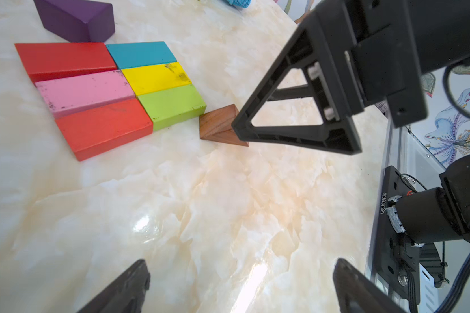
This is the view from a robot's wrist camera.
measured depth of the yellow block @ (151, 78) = 7.3in
